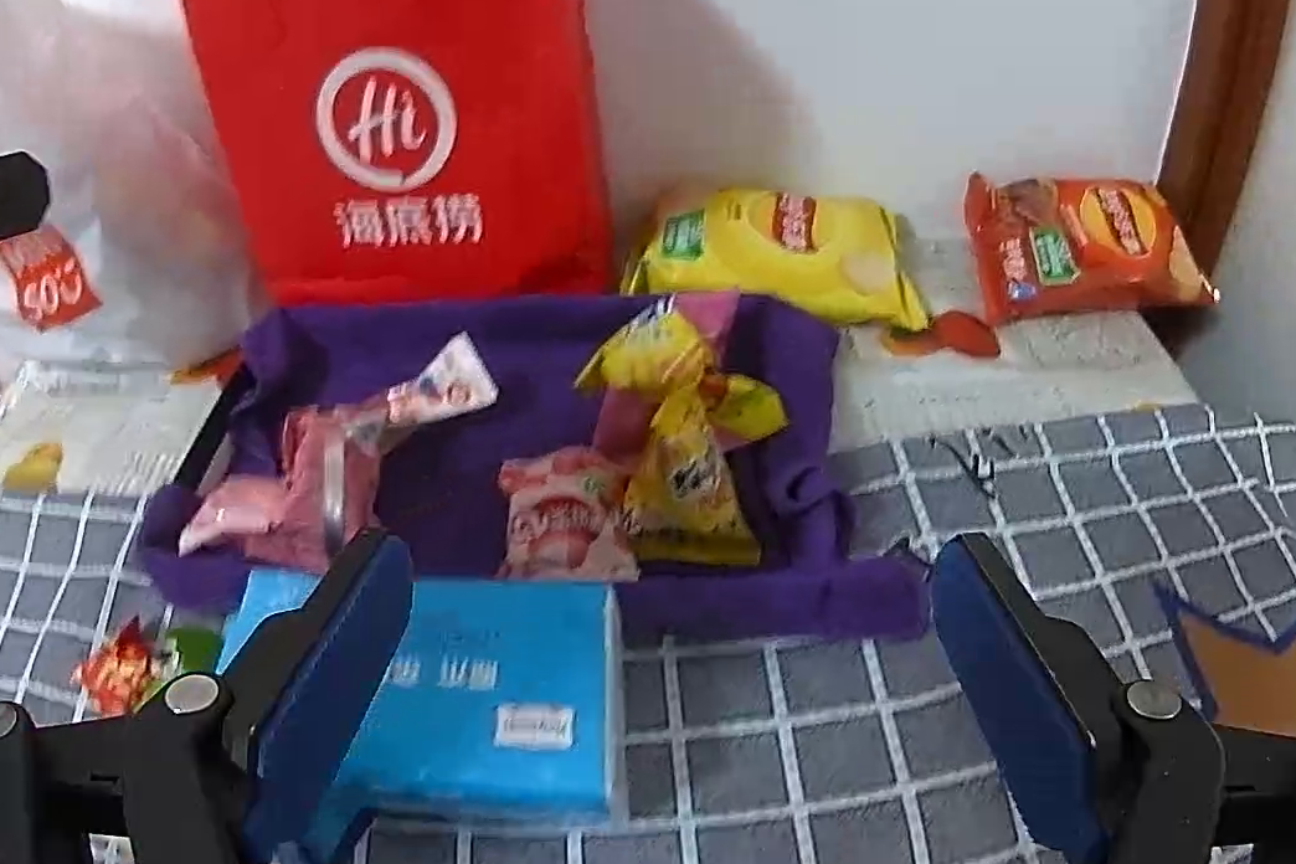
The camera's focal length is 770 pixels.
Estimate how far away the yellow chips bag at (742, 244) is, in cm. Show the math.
Physical size ≈ 17.2 cm
Edge pixels: (651, 229), (911, 272)
Apparent size = √((911 - 651)² + (272 - 229)²) = 264 px
Distance = focal length × physical size / apparent size = 770 × 17.2 / 264 = 50.2 cm
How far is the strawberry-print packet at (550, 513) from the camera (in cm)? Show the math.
Physical size ≈ 5.2 cm
Edge pixels: (508, 513), (621, 513)
Apparent size = 621 - 508 = 113 px
Distance = focal length × physical size / apparent size = 770 × 5.2 / 113 = 35.4 cm
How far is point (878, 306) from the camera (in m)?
0.462
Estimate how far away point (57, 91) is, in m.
0.328
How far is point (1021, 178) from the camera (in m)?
0.544
